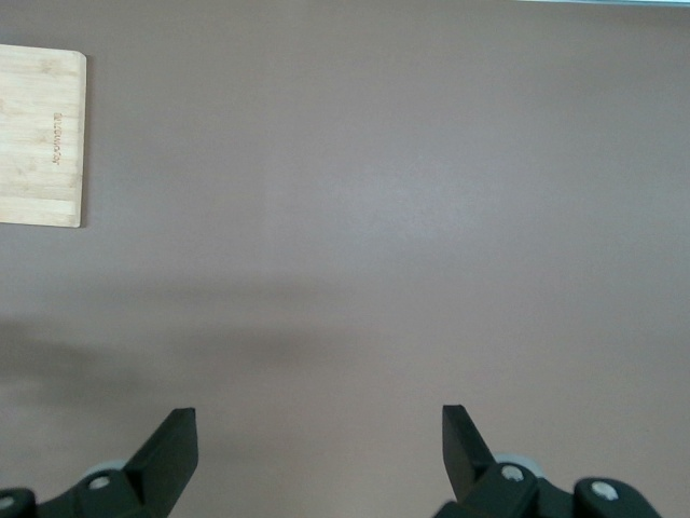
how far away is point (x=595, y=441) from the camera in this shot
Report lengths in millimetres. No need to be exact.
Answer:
619 mm
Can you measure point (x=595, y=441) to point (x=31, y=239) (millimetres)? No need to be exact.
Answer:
877 mm
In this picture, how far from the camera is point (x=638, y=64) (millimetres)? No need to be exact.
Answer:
592 mm
